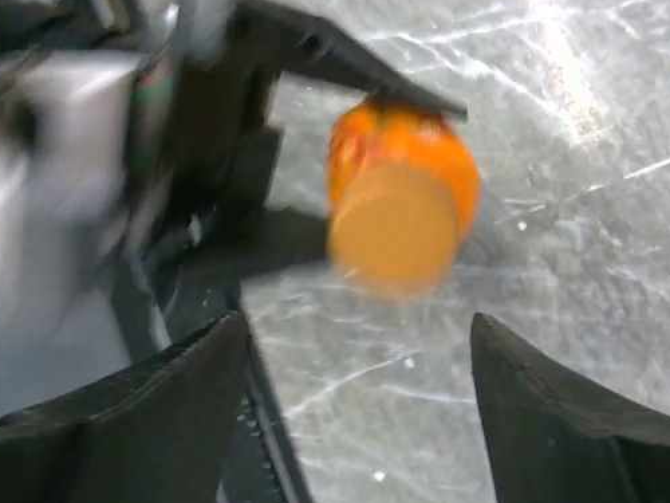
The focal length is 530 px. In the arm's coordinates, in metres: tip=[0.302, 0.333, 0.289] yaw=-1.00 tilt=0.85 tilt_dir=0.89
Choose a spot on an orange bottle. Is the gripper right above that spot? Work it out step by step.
Orange bottle: pixel (402, 176)
Going straight down, the gripper lands at: (489, 258)
Offset right in the image ≈ 0.009 m (measured in the arm's xy plane; from this camera angle, the point appears left of the landing spot)
Offset up in the image ≈ 0.043 m
Image right, in the arm's axes = (cos(yaw), sin(yaw)) = (cos(-1.00), sin(-1.00)) = (0.540, -0.841)
Image up, in the arm's axes = (-sin(yaw), cos(yaw)) = (0.841, 0.540)
Move = offset right × image right + offset up × image up = 0.009 × (0.540, -0.841) + 0.043 × (0.841, 0.540) = (0.041, 0.016) m
New position = tip + move = (0.302, 0.333) + (0.041, 0.016) = (0.343, 0.349) m
Distance to move = √(0.041² + 0.016²) = 0.044 m
Lined up (within 0.02 m)? 0.044 ≥ 0.02, so no
